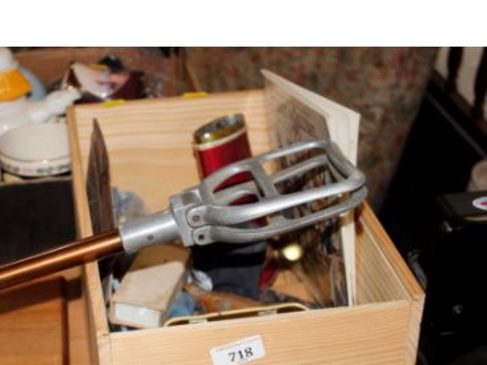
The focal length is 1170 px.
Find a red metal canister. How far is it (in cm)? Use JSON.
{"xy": [221, 147], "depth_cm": 130.2}
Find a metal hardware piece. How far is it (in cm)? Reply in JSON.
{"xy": [269, 201], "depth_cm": 109.3}
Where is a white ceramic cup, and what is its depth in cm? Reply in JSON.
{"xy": [33, 151], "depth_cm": 145.9}
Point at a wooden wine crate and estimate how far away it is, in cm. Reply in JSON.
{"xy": [297, 347], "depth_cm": 107.9}
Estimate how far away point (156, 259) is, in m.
1.317
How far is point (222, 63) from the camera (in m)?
1.975
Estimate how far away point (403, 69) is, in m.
1.763
